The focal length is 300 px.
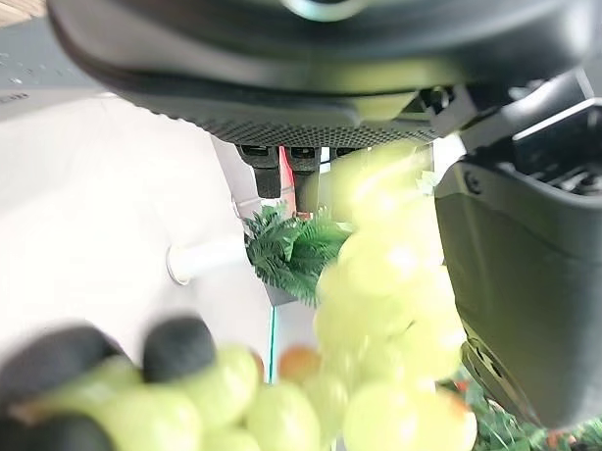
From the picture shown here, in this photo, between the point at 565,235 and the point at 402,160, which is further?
the point at 402,160

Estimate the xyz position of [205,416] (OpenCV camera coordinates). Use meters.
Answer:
(-0.027, 0.055, 0.085)

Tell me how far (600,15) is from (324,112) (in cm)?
4.4

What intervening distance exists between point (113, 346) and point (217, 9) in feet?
0.36

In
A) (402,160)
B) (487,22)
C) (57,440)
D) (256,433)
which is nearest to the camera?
(487,22)

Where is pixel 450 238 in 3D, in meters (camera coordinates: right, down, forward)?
(0.038, 0.003, 0.073)

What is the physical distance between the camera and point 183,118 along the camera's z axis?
6.8cm

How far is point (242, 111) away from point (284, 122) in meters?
0.01

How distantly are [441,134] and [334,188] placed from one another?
0.09 metres

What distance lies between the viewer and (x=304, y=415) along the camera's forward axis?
9.5 centimetres

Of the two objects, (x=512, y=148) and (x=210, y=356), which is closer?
(x=512, y=148)

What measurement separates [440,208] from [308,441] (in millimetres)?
82

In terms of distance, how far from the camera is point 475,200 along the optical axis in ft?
0.20

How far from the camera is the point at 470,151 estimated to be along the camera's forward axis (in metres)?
0.06

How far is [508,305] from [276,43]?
69 mm

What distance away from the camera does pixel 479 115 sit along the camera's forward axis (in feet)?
0.17

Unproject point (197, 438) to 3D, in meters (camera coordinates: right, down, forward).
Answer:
(-0.029, 0.059, 0.082)

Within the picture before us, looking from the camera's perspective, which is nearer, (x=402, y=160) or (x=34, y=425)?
(x=34, y=425)

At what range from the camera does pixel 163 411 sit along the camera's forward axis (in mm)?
79

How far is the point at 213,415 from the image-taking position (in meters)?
0.09

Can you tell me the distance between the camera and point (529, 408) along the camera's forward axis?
0.07m

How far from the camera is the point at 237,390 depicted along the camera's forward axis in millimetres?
90

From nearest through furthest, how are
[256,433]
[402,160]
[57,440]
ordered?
[57,440] → [256,433] → [402,160]
